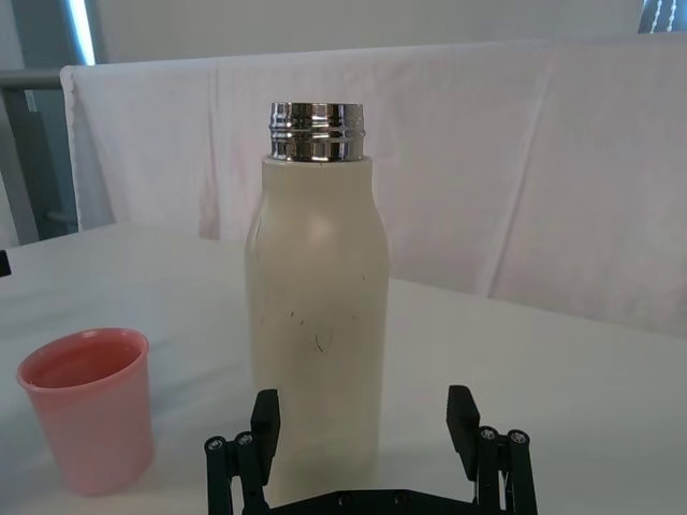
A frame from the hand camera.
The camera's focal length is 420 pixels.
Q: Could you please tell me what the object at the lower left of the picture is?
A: It is a pink cup.
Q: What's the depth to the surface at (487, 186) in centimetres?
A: Roughly 56.4cm.
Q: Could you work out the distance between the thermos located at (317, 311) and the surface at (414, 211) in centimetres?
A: That's roughly 50.1cm.
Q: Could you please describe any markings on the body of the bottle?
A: The bottle's cream-coloured body has a few small dark scuffs or scratches on it.
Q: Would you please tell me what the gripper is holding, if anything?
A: The gripper does not appear to be holding anything, as its fingers are open.
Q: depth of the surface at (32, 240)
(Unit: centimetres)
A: Looks like 122.5cm.
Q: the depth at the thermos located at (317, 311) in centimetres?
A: Looks like 14.7cm.
